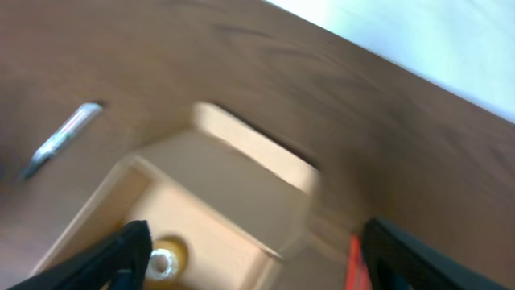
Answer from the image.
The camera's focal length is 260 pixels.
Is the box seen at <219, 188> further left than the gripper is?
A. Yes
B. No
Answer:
A
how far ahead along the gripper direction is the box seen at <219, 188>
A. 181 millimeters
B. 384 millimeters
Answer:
A
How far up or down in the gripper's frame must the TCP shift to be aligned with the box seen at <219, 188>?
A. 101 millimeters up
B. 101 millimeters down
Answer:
B
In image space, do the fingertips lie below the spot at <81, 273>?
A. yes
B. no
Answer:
B
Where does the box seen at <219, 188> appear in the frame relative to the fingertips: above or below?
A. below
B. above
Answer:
B
